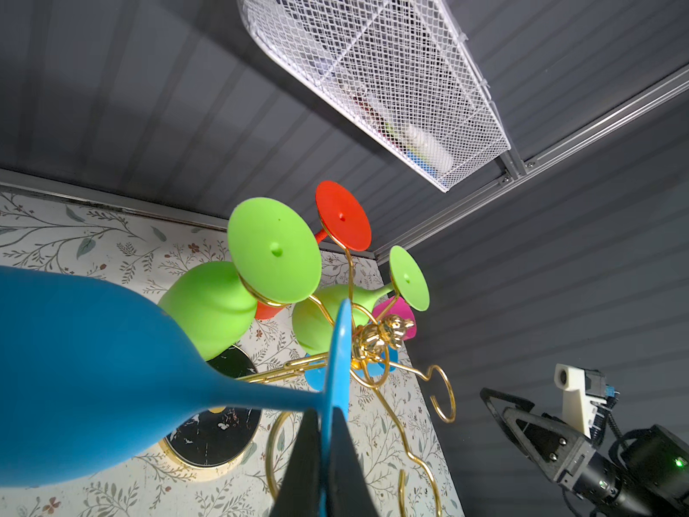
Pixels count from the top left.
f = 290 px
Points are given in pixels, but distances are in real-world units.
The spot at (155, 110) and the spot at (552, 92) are 670 millimetres apart.
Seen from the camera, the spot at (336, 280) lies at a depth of 760 millimetres.
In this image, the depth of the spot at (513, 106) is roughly 570 millimetres.
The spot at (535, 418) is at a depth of 400 millimetres.
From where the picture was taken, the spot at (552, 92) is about 569 millimetres away.
